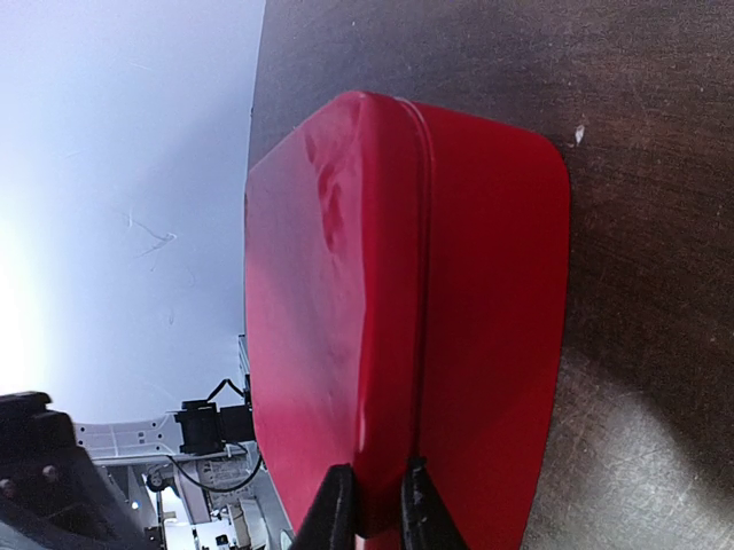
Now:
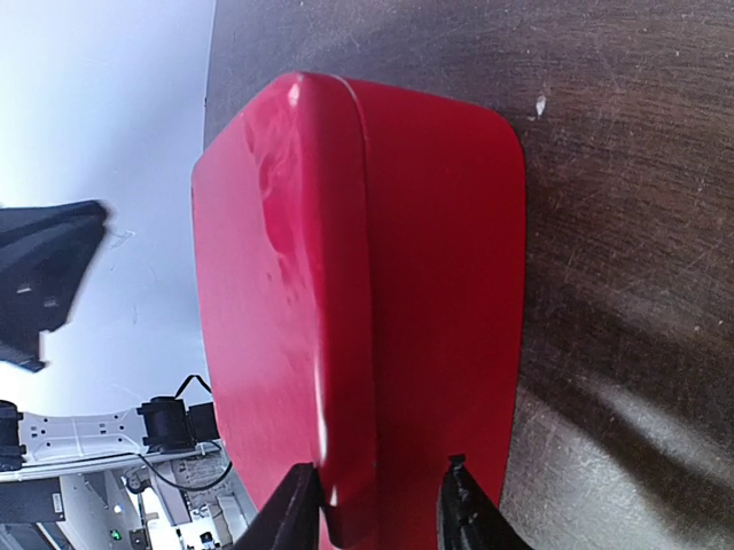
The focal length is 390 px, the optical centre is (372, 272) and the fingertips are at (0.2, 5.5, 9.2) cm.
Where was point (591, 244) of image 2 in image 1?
[621, 261]
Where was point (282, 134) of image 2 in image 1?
[343, 147]
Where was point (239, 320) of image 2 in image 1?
[285, 318]
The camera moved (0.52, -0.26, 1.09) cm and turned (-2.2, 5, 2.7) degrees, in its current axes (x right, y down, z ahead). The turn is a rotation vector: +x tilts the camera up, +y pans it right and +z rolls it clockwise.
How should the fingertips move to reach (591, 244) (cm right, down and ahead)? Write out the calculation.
In image 1: (621, 261)
Lens distortion: too large to triangulate
Depth by eye: about 8.6 cm
Right of the camera: about 5.4 cm
Down from the camera: about -0.7 cm
Offset = (right, down, depth) - fingertips = (5.4, -0.7, 8.6) - (0.2, 5.5, 9.2) = (5.2, -6.2, -0.6) cm
Between the fingers? no
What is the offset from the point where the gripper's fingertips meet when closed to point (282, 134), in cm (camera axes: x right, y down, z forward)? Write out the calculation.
In image 1: (343, 147)
Lens distortion: too large to triangulate
Depth by eye: about 7.4 cm
Right of the camera: about -1.8 cm
Down from the camera: about -2.8 cm
Offset = (right, down, depth) - fingertips = (-1.8, -2.8, 7.4) - (0.2, 5.5, 9.2) = (-2.0, -8.3, -1.8) cm
Between the fingers? no
